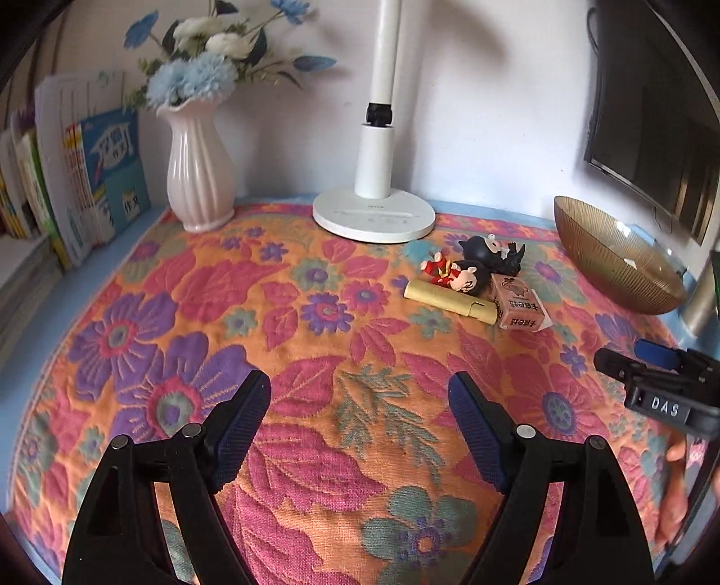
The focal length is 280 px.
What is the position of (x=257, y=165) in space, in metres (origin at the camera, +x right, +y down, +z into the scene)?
(-0.163, -0.221, 0.396)

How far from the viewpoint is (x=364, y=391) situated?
0.526 ft

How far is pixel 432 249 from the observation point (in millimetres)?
291

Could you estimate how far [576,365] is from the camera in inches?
6.95

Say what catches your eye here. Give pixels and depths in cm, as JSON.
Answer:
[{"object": "pink ribbed vase", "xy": [200, 167], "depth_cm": 25.2}, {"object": "white lamp", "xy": [375, 212], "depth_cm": 32.4}, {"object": "floral cloth", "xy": [315, 342], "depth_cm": 18.6}]

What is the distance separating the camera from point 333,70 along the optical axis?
0.30m

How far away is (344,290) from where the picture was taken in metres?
0.23

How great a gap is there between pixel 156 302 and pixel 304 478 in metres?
0.19

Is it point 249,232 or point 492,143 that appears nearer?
point 249,232

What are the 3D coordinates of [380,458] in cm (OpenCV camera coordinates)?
(1.3, 8.3, 12.8)

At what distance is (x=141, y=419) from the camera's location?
118mm

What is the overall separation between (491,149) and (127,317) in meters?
0.56

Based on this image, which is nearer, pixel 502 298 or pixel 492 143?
pixel 502 298

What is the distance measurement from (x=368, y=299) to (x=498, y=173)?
39.0 cm

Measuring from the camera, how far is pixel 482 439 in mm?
75

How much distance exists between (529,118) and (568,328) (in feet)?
1.27

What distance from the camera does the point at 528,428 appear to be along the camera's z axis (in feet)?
0.22

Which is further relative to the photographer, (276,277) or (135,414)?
(276,277)
